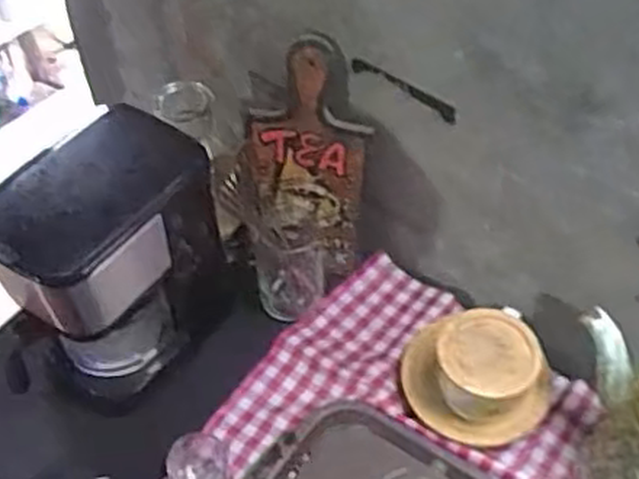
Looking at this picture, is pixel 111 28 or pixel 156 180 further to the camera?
pixel 111 28

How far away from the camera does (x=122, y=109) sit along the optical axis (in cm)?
79.3

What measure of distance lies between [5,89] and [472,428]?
2.128 metres

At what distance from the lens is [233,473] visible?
82.2cm

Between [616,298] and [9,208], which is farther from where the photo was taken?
[616,298]

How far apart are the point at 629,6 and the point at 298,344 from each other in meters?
0.498

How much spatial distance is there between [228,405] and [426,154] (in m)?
0.336

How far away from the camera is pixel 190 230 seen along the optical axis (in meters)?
0.962

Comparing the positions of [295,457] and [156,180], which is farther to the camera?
[295,457]

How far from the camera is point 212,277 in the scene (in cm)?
96.0

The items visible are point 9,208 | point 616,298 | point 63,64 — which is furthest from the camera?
point 63,64

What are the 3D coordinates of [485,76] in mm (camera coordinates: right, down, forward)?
(151, -148, 740)

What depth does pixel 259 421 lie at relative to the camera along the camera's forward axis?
0.860 m

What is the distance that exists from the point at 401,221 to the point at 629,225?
0.278 m

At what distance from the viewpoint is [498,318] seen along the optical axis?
2.682ft

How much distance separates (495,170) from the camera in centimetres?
79.7

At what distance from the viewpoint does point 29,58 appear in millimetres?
2502

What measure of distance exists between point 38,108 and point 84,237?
1.939 metres

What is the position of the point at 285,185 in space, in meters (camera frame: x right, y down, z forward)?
(-0.038, -0.060, 0.916)

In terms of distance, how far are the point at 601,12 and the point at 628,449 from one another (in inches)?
15.36

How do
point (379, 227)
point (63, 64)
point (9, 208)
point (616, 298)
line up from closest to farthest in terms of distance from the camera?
point (9, 208) < point (616, 298) < point (379, 227) < point (63, 64)

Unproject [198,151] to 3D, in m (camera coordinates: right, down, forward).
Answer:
(-0.110, -0.080, 0.755)

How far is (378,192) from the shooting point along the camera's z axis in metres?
0.926
